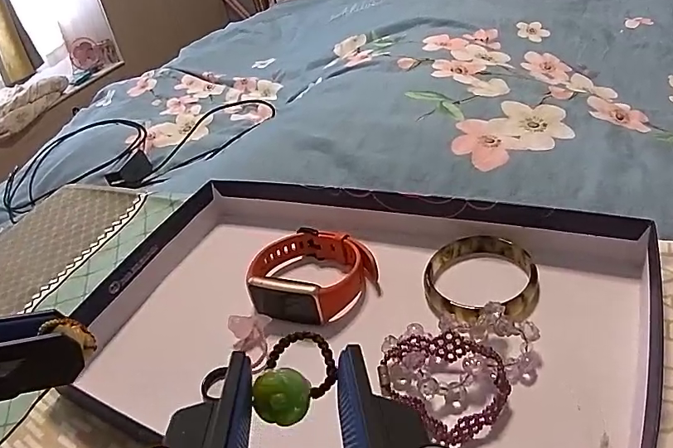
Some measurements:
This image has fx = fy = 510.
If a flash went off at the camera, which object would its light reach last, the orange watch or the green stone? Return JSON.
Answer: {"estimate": "the orange watch"}
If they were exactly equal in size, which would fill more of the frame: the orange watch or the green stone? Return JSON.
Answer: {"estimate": "the green stone"}
